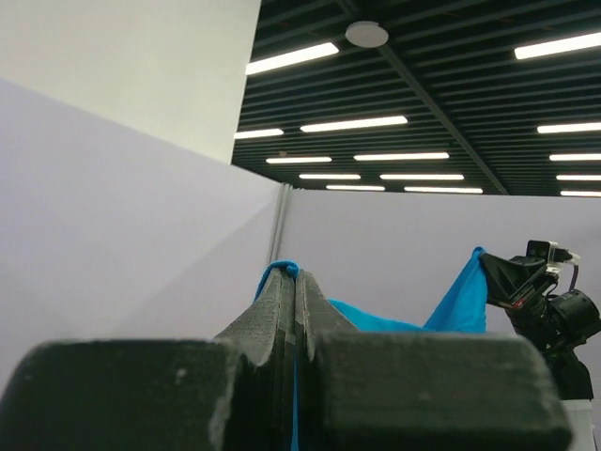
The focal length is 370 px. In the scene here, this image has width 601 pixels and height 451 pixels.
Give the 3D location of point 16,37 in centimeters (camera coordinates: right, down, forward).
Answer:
(-68.9, -46.1, 88.4)

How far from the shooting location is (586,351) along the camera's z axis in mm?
746

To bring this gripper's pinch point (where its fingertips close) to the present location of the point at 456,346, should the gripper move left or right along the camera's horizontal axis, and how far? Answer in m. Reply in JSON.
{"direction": "right", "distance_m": 0.018}

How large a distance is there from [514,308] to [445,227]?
0.46 metres

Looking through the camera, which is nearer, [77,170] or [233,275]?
[77,170]

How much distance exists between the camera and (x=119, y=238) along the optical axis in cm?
90.1

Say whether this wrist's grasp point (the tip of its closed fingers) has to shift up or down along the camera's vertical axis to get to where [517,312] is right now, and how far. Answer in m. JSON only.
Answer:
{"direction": "down", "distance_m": 0.115}

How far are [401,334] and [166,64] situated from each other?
130.1 centimetres

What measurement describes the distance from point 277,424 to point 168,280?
1.01 m

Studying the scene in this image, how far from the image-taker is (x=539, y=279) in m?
0.57

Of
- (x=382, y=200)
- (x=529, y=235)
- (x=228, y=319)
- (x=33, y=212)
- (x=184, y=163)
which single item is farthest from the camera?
(x=228, y=319)

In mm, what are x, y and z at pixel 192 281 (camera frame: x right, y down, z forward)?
(-315, 155, 1064)

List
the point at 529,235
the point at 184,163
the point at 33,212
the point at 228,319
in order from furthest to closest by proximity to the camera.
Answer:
the point at 228,319
the point at 184,163
the point at 529,235
the point at 33,212

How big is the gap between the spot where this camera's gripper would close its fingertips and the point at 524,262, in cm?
56.3

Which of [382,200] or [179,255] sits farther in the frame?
[382,200]

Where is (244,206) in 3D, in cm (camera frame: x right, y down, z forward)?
(-18.1, -6.8, 118.3)

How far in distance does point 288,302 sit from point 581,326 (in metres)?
0.66

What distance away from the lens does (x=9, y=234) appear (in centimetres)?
74.0

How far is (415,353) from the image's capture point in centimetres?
3.3

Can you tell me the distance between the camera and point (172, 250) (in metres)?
1.01

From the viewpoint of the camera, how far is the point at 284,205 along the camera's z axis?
1305mm

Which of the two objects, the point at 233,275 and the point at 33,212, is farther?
the point at 233,275

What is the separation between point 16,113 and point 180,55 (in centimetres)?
58.3

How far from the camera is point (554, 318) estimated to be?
0.58m

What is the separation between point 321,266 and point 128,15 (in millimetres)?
937

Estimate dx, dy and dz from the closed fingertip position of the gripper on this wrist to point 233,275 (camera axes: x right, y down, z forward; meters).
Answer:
(-0.213, 0.135, 1.027)

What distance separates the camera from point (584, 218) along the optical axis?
833 mm
